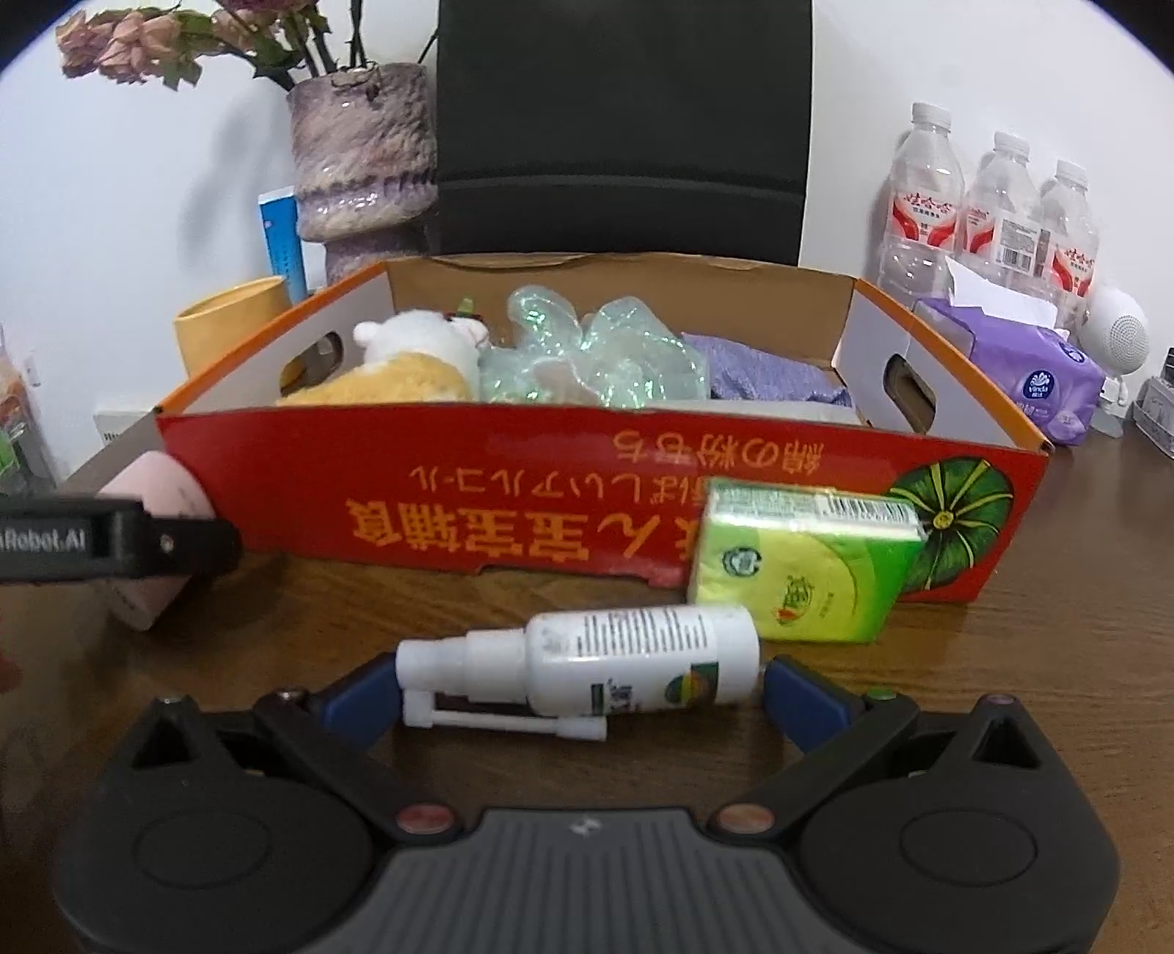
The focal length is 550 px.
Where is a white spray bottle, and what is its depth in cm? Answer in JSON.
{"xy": [580, 668], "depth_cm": 13.1}
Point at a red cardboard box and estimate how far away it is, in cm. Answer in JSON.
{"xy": [514, 505], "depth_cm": 16.7}
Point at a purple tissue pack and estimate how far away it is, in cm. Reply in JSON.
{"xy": [1029, 367], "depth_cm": 25.2}
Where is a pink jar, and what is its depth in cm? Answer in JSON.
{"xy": [175, 486], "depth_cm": 16.2}
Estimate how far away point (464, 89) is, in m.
0.274
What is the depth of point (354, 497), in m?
0.172
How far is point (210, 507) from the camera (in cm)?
18.0
